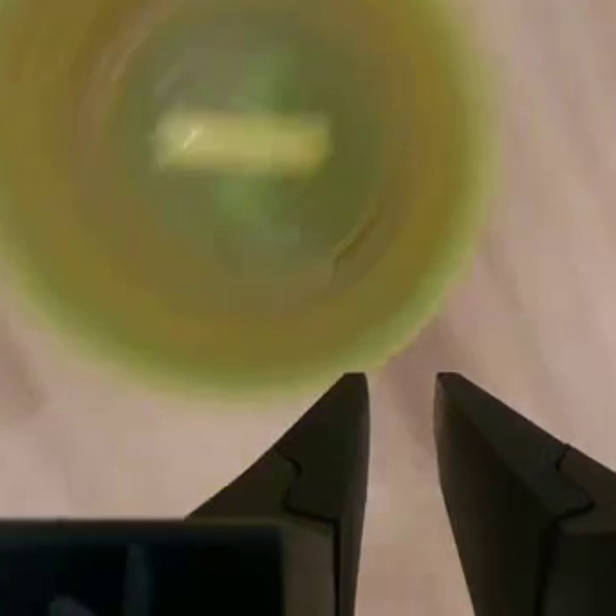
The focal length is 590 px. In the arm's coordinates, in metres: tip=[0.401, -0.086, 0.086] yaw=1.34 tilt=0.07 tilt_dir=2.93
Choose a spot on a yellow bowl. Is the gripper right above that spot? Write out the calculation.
Yellow bowl: at (391, 235)
Going straight down, the gripper lands at: (385, 274)
Error right in the image ≈ 0.001 m
Error up in the image ≈ 0.013 m
Image right, in the arm's axes = (cos(yaw), sin(yaw)) = (cos(1.34), sin(1.34)) = (0.229, 0.973)
Image up, in the arm's axes = (-sin(yaw), cos(yaw)) = (-0.973, 0.229)
Move = error right × image right + error up × image up = 0.001 × (0.229, 0.973) + 0.013 × (-0.973, 0.229) = (-0.012, 0.004) m
Target = tip + move = (0.401, -0.086) + (-0.012, 0.004) = (0.389, -0.082) m
Length of the move = √((-0.012)² + 0.004²) = 0.013 m
Lined up (within 0.02 m)? 0.013 < 0.02, so yes
